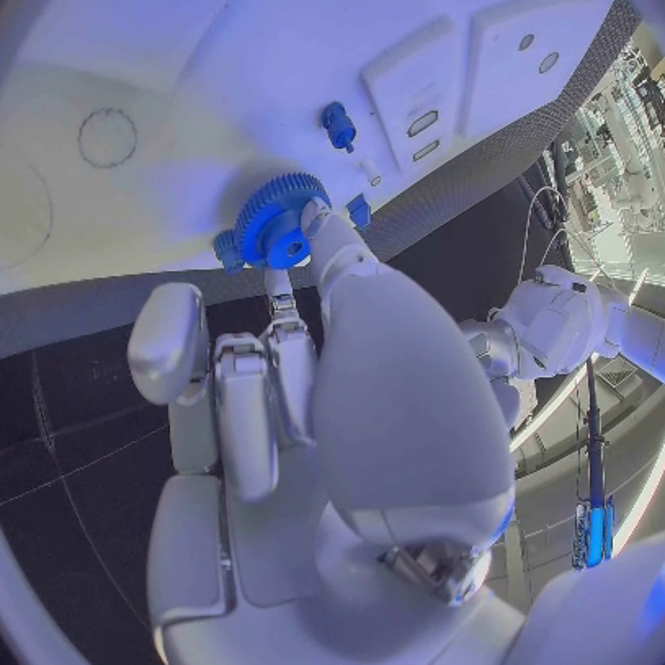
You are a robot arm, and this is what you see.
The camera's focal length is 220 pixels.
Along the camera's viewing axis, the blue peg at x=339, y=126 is 8.8 centimetres out.
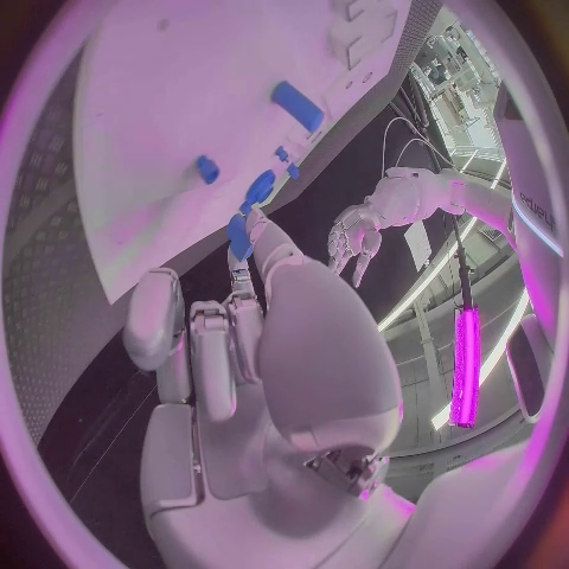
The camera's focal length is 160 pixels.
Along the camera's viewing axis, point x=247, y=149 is 13.7 centimetres out.
